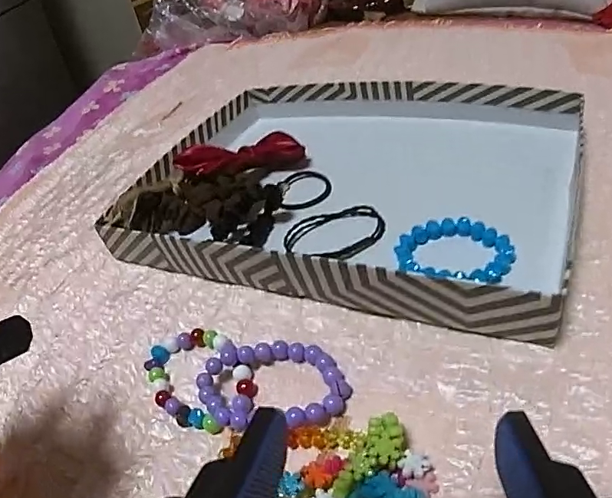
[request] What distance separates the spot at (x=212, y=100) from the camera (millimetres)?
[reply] 610 mm
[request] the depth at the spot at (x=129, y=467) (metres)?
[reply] 0.21 m
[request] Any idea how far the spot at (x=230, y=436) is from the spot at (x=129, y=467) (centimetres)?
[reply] 6 cm
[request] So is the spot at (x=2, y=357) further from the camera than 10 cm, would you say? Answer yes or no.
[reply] Yes
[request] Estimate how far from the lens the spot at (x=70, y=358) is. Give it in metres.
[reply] 0.29 m
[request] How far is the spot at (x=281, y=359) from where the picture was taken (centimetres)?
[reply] 24 cm
